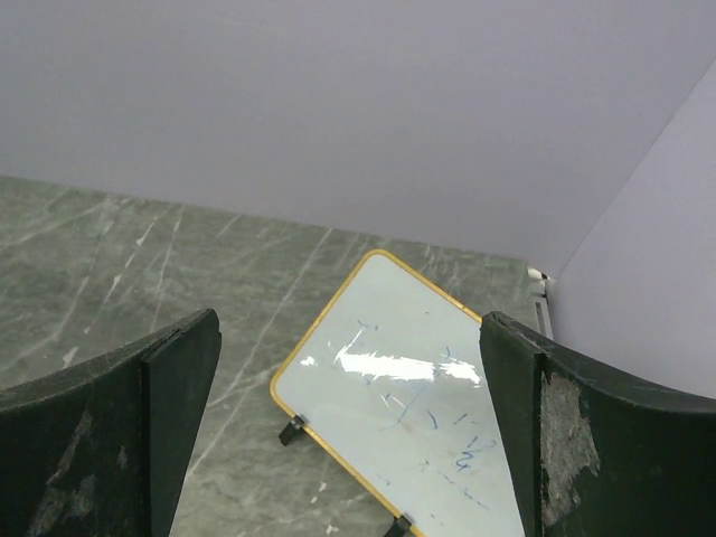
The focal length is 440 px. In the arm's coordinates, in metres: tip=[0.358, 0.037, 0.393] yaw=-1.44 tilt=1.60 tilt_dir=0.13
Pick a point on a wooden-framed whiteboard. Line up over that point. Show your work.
Wooden-framed whiteboard: at (384, 377)
Where the gripper would land: (320, 531)
Error right in the image ≈ 0.057 m
Error up in the image ≈ 0.133 m
Image right, in the arm's axes = (cos(yaw), sin(yaw)) = (cos(-1.44), sin(-1.44)) = (0.130, -0.991)
Image up, in the arm's axes = (-sin(yaw), cos(yaw)) = (0.991, 0.130)
Move = error right · image right + error up · image up = 0.057 · (0.130, -0.991) + 0.133 · (0.991, 0.130) = (0.139, -0.039) m
Goal = tip + move = (0.358, 0.037) + (0.139, -0.039) = (0.497, -0.002) m
Length of the move = √(0.139² + (-0.039)²) = 0.144 m
Lined up before the move (within 0.02 m)? 0.144 ≥ 0.02, so no
